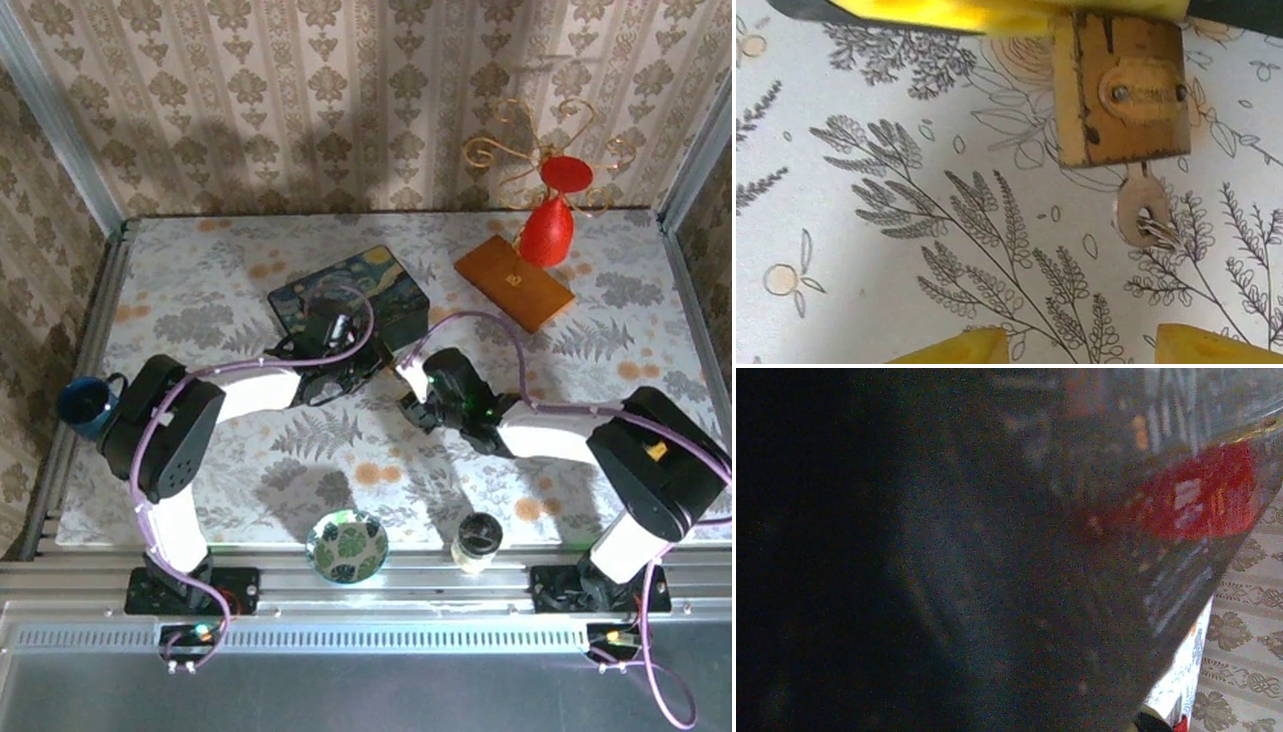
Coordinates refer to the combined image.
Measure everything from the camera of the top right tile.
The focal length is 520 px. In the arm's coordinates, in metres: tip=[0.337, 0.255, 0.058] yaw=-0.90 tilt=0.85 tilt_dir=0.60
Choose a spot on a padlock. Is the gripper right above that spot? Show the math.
Padlock: at (1119, 89)
Where the gripper would land: (1068, 359)
Error right in the picture ≈ 0.005 m
Error up in the picture ≈ 0.040 m
Picture right, in the arm's axes = (cos(yaw), sin(yaw)) = (cos(-0.90), sin(-0.90)) = (0.622, -0.783)
Picture up, in the arm's axes = (-sin(yaw), cos(yaw)) = (0.783, 0.622)
Move = error right × picture right + error up × picture up = 0.005 × (0.622, -0.783) + 0.040 × (0.783, 0.622) = (0.034, 0.021) m
New position = tip + move = (0.337, 0.255) + (0.034, 0.021) = (0.371, 0.276) m
Length of the move = √(0.034² + 0.021²) = 0.040 m
Lined up (within 0.02 m)? 0.040 ≥ 0.02, so no
